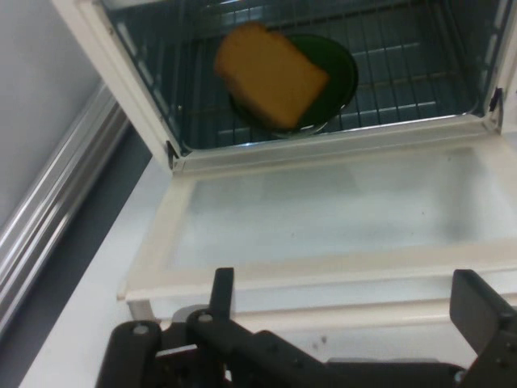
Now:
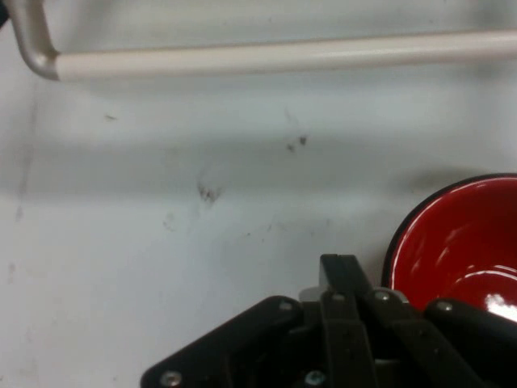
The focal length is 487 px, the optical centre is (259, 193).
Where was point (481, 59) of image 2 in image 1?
[433, 323]
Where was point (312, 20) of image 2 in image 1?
[324, 235]
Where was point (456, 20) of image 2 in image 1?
[432, 233]
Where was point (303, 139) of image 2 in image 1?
[324, 339]
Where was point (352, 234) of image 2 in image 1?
out of view
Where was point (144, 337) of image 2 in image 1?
out of view
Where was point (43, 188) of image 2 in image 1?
out of view
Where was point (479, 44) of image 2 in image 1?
[430, 316]
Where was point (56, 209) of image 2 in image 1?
out of view
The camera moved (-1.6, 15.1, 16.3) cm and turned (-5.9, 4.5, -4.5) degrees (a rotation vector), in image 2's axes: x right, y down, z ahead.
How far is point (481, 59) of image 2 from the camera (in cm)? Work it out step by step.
Match in image 1: (433, 323)
Lens distortion: small
Corrected for the turn = (433, 323) rotated by (5.9, -4.5, 4.5) degrees = (379, 279)
Shift in y = 279 - 59 = 220 px
Pixels from centre = 279 - 193 = 86 px
Depth = (focal length * move down - pixels from centre * move ahead) / shift = (487 * 15.1 - 86 * 16.3) / 220 = (7353.7 - 1401.8) / 220 = 5951.9 / 220 = 27.1 cm
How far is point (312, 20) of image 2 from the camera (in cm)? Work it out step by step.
Match in image 1: (324, 235)
Lens distortion: small
Corrected for the turn = (324, 235) rotated by (5.9, -4.5, 4.5) degrees = (284, 188)
Shift in y = 188 - 20 = 168 px
Pixels from centre = 188 - 193 = -5 px
Depth = (focal length * move down - pixels from centre * move ahead) / shift = (487 * 15.1 - (-5) * 16.3) / 168 = (7353.7 - (-81.5)) / 168 = 7435.2 / 168 = 44.3 cm
